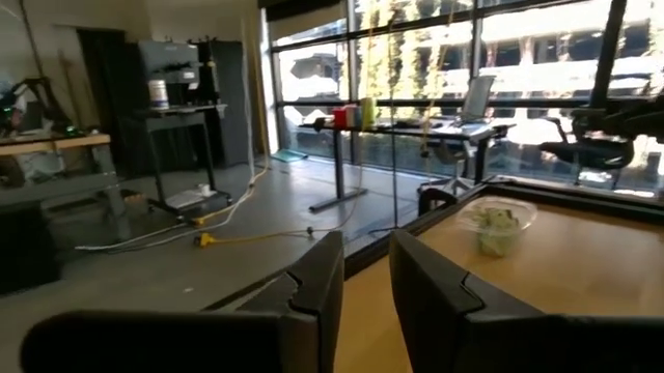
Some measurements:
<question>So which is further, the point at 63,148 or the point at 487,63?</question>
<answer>The point at 487,63 is further away.</answer>
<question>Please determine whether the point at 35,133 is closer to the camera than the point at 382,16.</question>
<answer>Yes.</answer>
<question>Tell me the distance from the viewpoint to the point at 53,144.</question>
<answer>About 2.10 m from the camera.</answer>
